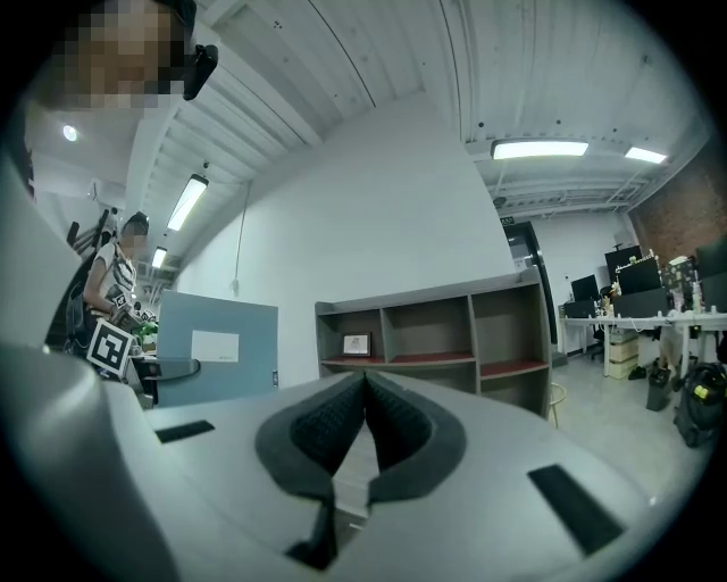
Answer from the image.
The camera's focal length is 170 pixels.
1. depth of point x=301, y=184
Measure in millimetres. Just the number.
1146
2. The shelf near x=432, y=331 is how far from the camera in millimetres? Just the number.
653
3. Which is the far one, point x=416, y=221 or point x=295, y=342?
point x=295, y=342
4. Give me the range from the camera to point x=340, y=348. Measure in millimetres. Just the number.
796
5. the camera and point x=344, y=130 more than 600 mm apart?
Yes.
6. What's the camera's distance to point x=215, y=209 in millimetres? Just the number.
1778
